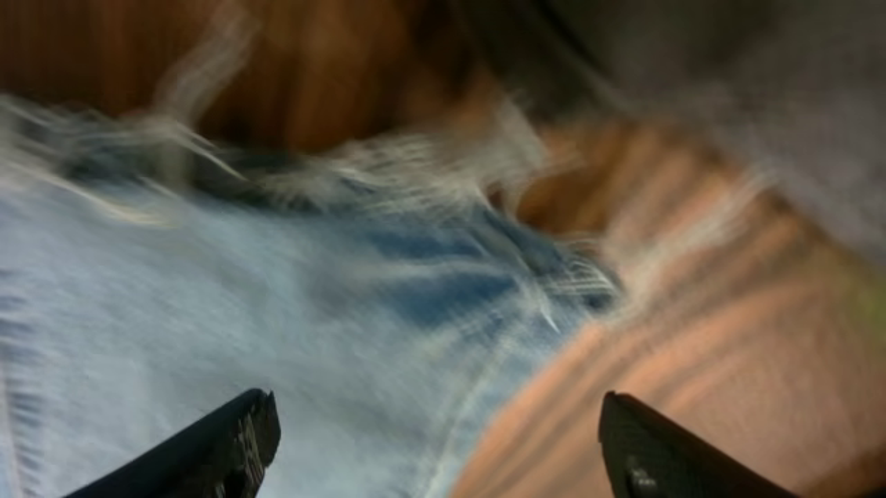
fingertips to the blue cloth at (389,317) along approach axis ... 0.02 m
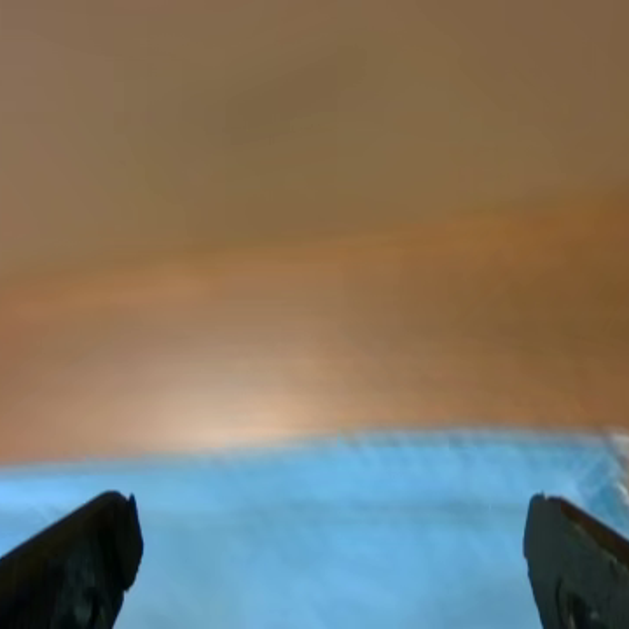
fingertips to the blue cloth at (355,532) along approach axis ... 0.22 m
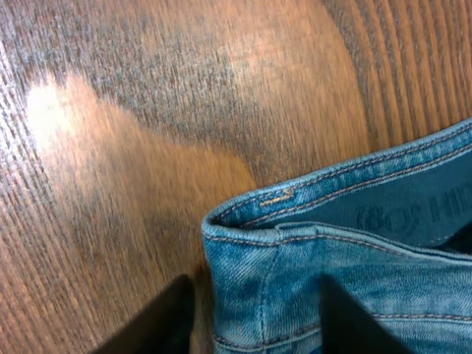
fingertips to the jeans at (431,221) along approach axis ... 0.03 m
